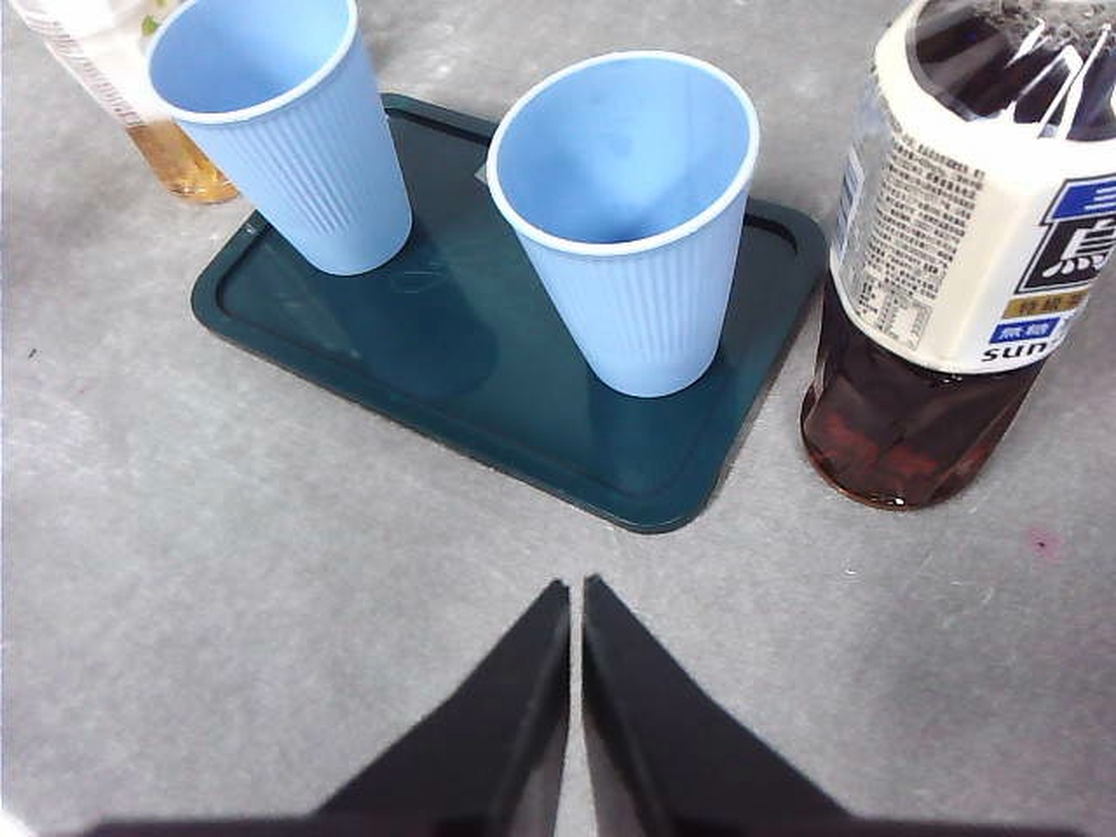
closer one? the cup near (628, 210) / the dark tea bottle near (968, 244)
dark tea bottle

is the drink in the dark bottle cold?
can't tell its temperature from the photo.

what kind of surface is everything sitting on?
a grey, slightly mottled flat surface

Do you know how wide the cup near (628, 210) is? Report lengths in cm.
7.9

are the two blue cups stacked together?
no, they're standing apart

